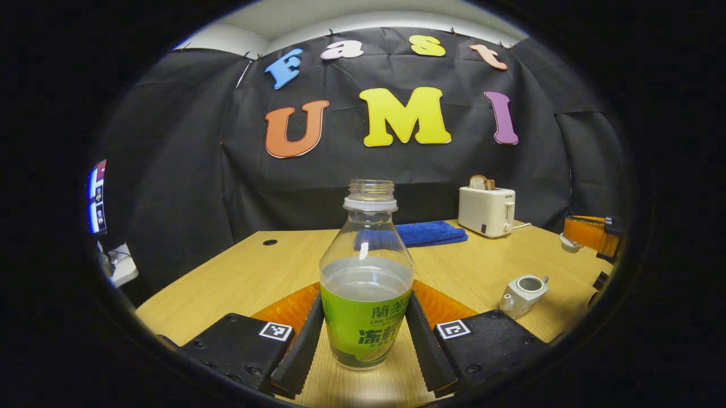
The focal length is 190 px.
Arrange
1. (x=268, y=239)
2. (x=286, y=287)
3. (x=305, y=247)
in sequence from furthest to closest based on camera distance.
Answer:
(x=268, y=239), (x=305, y=247), (x=286, y=287)

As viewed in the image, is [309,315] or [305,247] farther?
[305,247]

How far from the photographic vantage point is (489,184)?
454 millimetres

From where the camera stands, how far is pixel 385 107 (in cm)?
55.2

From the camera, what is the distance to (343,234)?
10.4cm

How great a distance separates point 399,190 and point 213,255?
2.664ft

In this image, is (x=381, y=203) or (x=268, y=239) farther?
(x=268, y=239)

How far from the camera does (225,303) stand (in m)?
0.196

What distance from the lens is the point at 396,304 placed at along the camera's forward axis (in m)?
0.090

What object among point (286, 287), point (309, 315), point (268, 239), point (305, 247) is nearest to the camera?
point (309, 315)

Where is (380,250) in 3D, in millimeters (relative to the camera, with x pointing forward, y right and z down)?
(96, 10, 26)

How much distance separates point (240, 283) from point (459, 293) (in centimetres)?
39.1

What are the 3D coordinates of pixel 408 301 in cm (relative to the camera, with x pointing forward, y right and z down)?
(10.8, 3.2, 7.4)

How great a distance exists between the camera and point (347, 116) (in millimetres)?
575

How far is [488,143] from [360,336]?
2.576 feet

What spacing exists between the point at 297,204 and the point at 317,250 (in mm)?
266

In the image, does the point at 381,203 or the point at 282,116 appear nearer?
the point at 381,203

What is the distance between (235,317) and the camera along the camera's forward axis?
6.2 centimetres

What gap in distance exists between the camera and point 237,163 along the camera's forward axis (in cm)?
61.5

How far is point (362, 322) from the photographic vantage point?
8.8 centimetres

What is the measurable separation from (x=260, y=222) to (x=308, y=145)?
0.405 m

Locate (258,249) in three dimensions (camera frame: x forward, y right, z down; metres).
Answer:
(0.455, -0.306, 0.137)

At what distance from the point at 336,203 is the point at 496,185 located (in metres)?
0.644
